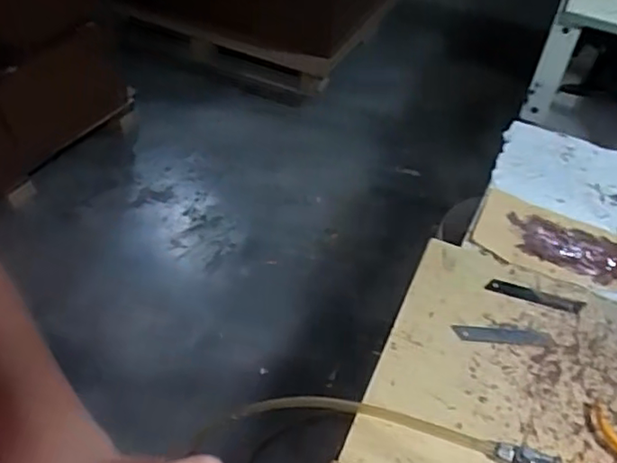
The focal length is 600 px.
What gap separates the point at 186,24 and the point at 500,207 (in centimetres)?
208.5

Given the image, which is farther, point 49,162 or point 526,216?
point 49,162

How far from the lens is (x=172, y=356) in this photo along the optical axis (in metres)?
1.620

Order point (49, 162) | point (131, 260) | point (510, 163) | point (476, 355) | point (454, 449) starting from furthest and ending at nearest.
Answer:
1. point (49, 162)
2. point (131, 260)
3. point (510, 163)
4. point (476, 355)
5. point (454, 449)

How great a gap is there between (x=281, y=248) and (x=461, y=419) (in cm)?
137.3

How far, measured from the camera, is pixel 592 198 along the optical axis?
76.4cm

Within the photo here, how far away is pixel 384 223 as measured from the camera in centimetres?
183.0

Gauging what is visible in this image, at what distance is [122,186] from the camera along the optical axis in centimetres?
204.3

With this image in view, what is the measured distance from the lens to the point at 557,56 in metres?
1.147

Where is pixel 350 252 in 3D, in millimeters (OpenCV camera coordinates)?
(129, 65, 1841)

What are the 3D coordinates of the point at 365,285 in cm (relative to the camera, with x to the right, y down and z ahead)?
(16.9, 16.2, 179.9)

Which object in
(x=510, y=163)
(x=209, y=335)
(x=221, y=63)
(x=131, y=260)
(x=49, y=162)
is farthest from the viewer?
(x=221, y=63)

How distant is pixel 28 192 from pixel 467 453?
5.847ft

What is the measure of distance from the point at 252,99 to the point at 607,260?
6.603 feet

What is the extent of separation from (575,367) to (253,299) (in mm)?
1335

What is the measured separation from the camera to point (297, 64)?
90.17 inches

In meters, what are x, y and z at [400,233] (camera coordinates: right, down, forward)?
(0.274, 0.007, 1.803)

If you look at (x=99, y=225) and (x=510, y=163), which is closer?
(x=510, y=163)

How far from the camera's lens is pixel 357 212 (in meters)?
1.853

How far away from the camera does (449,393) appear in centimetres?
54.9

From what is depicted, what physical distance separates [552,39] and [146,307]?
4.088ft

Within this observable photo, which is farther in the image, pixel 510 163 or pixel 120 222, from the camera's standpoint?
pixel 120 222

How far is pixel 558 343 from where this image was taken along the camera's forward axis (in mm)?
595
